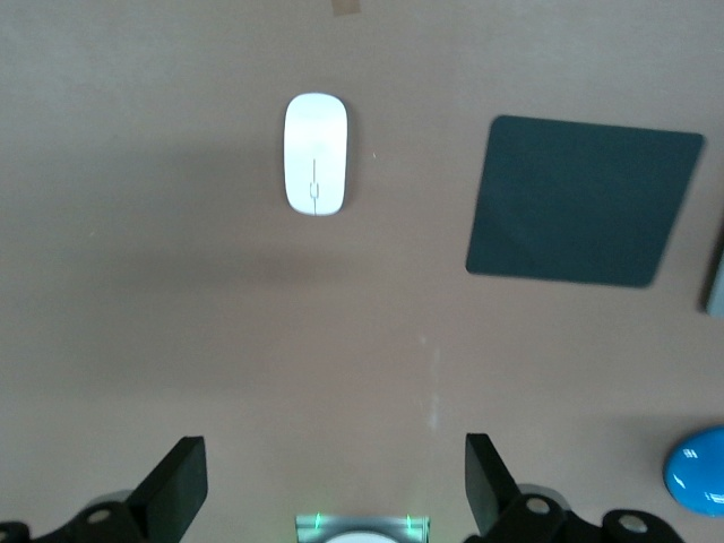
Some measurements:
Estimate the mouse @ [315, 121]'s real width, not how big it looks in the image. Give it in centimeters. 5.8 cm
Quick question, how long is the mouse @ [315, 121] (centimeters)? 11.4 cm
